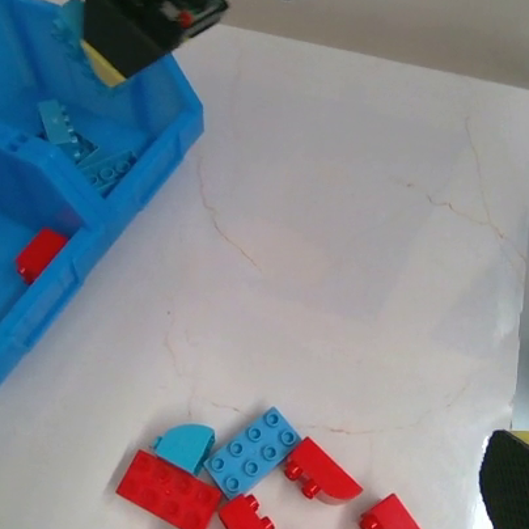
Which way would you flick the red lego at [155, 485], left or right from the camera's view, to shrink its gap to the light-blue lego at [238, 465]?
right
Does moving the light-blue lego at [238, 465] rightward, as the camera sees it, eat into the gap between it and the red lego at [155, 485]?
no
